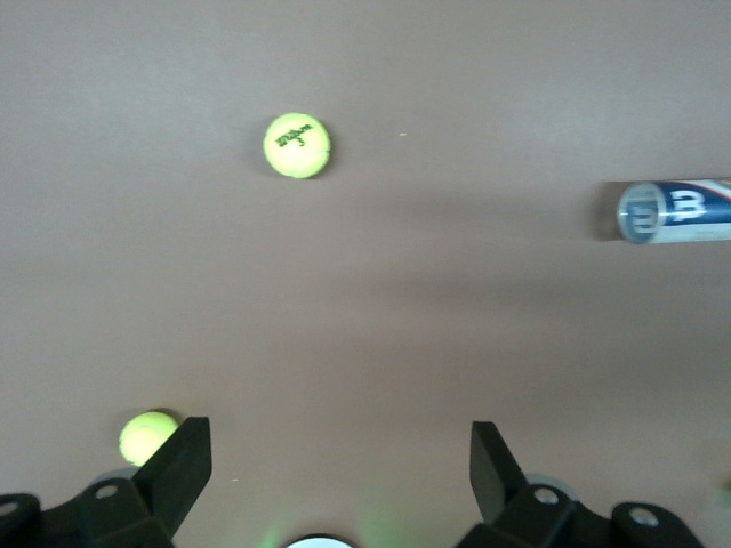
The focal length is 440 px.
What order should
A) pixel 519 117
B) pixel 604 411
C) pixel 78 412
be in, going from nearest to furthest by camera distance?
pixel 519 117 → pixel 78 412 → pixel 604 411

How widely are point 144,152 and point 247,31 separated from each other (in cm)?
17.8

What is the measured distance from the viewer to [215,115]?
19.67 inches

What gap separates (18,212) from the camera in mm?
512

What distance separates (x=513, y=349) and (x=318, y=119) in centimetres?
39.5

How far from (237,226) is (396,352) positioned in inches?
10.34

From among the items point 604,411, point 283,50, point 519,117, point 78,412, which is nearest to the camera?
point 283,50

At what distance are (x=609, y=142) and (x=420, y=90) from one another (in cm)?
24.4

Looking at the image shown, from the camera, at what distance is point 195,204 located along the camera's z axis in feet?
1.723

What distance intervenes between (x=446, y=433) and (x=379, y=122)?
43.5 cm

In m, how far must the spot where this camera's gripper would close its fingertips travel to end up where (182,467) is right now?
0.057

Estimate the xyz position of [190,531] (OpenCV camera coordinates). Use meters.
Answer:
(-0.266, 0.376, 0.653)

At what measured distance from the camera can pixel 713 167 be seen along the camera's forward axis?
0.563 metres

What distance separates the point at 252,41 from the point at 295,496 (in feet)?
1.982

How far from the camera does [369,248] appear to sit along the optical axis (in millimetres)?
555

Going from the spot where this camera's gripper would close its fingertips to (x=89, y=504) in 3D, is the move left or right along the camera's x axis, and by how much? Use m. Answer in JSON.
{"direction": "left", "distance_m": 0.053}

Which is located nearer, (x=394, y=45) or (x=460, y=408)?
(x=394, y=45)

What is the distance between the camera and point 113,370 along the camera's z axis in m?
0.574

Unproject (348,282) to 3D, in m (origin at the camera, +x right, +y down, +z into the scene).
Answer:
(-0.026, 0.005, 0.565)

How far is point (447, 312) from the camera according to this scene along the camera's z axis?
587 millimetres

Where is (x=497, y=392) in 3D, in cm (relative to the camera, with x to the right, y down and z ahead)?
(18.2, 16.1, 62.6)

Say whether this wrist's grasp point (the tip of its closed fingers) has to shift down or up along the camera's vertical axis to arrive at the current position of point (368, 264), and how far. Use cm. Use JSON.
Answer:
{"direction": "up", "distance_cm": 8.1}

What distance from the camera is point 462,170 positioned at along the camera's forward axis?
21.17 inches

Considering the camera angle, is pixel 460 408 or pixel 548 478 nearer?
pixel 460 408

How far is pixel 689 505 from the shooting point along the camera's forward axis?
71.1 centimetres

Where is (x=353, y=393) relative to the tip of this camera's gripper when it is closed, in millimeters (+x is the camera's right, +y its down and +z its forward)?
(-11, 95, 445)

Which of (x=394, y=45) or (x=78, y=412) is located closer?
(x=394, y=45)
